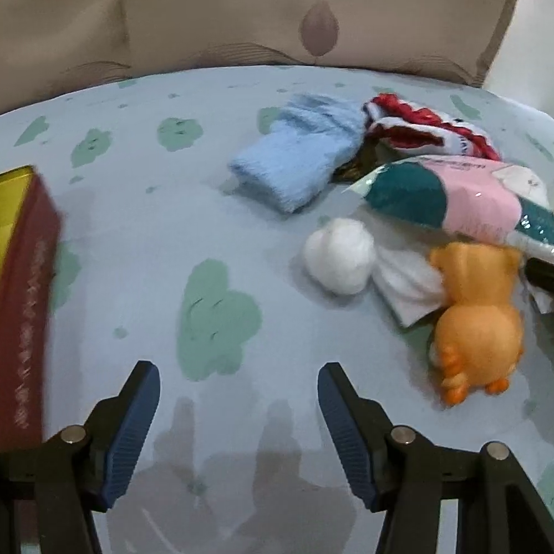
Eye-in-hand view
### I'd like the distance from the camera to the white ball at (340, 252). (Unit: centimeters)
16.5cm

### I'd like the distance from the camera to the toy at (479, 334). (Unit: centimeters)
12.6cm

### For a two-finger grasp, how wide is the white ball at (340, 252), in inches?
1.5in

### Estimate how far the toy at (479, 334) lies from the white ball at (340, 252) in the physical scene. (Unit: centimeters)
8.1cm

